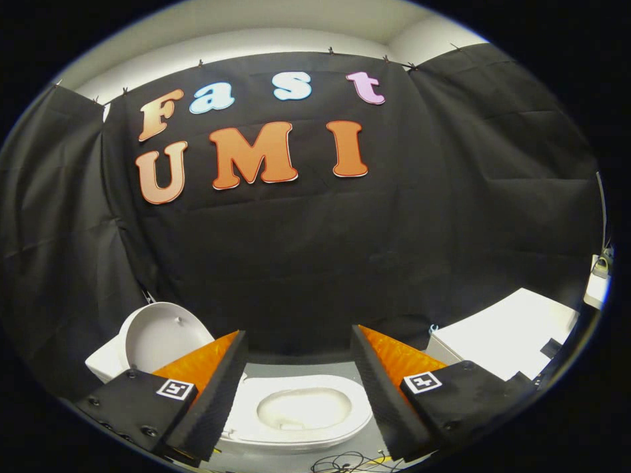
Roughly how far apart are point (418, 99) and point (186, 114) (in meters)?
1.374

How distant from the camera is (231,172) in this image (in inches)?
34.71

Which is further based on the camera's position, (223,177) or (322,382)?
(223,177)

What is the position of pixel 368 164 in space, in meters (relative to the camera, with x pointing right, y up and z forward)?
(0.258, 0.392, 0.972)

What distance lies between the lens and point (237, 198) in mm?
901

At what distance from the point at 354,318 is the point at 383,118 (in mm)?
1229

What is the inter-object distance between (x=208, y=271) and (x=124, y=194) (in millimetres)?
724

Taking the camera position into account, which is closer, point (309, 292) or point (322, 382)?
point (322, 382)

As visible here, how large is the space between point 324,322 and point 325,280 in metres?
0.267

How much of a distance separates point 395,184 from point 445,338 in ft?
2.720

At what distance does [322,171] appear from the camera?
3.078ft

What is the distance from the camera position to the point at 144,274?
0.925 meters

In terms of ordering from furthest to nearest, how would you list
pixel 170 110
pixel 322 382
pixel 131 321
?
1. pixel 170 110
2. pixel 322 382
3. pixel 131 321

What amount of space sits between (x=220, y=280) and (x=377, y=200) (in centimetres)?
86.8

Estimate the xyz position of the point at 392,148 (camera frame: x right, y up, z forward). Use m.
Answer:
(0.398, 0.518, 0.987)

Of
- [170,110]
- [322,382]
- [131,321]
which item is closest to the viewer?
[131,321]

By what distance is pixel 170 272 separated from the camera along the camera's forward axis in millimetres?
956

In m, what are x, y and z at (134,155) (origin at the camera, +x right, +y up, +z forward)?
(-0.989, 0.545, 0.822)

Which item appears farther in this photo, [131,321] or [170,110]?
[170,110]

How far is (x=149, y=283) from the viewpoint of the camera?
3.087ft

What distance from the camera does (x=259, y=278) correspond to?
0.972m

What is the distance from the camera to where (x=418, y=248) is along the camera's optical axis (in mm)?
1020
